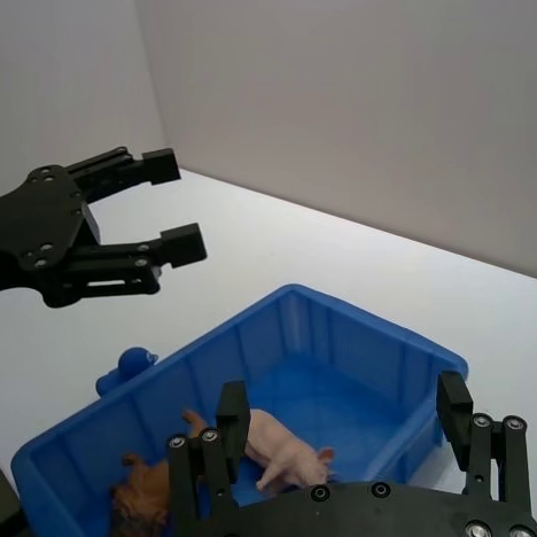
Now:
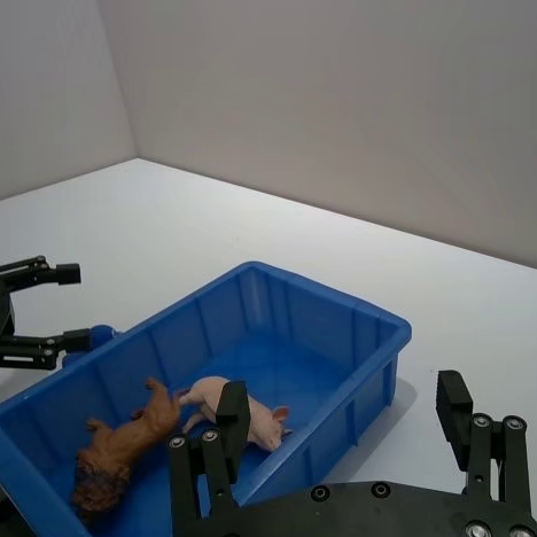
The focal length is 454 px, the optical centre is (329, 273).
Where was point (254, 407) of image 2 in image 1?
[296, 446]
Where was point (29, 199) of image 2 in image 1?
hidden
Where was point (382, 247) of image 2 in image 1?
[425, 267]
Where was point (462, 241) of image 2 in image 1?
[511, 262]
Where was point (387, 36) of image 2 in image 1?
[436, 47]
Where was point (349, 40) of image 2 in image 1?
[395, 51]
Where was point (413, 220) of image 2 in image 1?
[458, 239]
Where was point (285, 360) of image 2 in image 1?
[326, 391]
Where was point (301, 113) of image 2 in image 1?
[341, 125]
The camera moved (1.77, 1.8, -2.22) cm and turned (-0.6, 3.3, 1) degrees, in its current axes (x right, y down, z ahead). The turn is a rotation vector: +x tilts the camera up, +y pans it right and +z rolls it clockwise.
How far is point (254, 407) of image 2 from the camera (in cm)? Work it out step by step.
In image 1: (296, 446)
Lens distortion: small
Corrected for the turn = (296, 446) rotated by (0.6, -3.3, -1) degrees = (273, 442)
Disparity in y = 442 - 407 = 35 px
Pixels from centre = 442 - 273 = 169 px
Depth = (focal length × move down - pixels from centre × move ahead) / disparity = (454 × 1.8 - 169 × (-2.22)) / 35 = (817.2 - (-375.18)) / 35 = 1192.38 / 35 = 34.1 cm
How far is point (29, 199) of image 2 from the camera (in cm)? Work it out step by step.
In image 1: hidden, so can't triangulate
Depth by eye ≈ 78.1 cm
